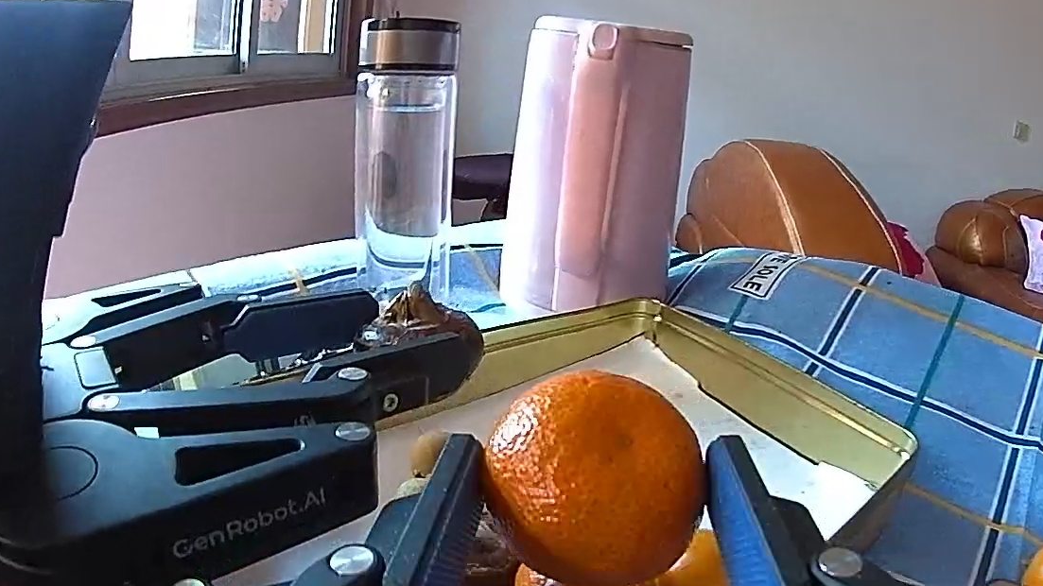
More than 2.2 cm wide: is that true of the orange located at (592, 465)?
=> yep
